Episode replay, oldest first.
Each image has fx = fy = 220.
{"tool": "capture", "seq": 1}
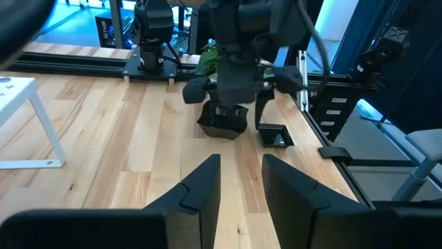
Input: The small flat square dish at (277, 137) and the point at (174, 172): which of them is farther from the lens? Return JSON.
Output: {"answer": "small flat square dish at (277, 137)"}
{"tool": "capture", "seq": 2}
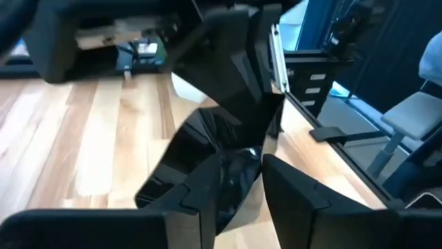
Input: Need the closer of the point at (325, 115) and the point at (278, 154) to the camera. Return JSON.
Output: {"answer": "point at (278, 154)"}
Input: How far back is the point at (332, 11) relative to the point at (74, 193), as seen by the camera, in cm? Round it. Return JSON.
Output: {"answer_cm": 211}
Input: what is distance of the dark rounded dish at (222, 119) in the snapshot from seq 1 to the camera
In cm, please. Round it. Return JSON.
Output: {"answer_cm": 40}
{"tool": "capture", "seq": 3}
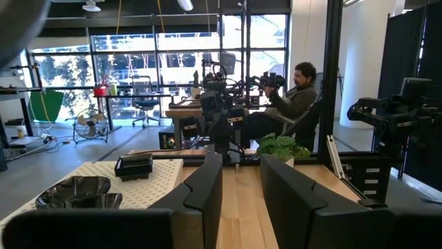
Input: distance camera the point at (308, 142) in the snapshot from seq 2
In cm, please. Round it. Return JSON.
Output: {"answer_cm": 36}
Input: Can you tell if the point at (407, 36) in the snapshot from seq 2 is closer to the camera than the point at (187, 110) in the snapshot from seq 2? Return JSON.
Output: {"answer": false}
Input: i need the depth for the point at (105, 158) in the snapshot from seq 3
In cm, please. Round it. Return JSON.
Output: {"answer_cm": 327}
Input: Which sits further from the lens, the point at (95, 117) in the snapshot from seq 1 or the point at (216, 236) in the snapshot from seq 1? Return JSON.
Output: {"answer": "point at (95, 117) in the snapshot from seq 1"}
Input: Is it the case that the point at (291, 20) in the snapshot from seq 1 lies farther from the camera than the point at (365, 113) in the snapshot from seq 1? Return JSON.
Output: {"answer": false}
